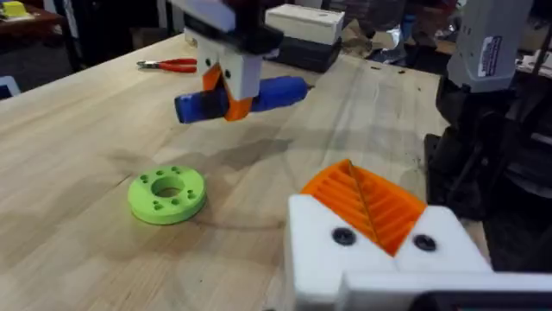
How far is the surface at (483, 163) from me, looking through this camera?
41.5 centimetres
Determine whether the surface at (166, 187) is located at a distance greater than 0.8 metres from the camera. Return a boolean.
False
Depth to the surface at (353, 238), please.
11.0 centimetres
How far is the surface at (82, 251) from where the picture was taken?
31.7 centimetres
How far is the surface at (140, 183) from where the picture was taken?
37.6 centimetres
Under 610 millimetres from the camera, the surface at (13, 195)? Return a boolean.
True
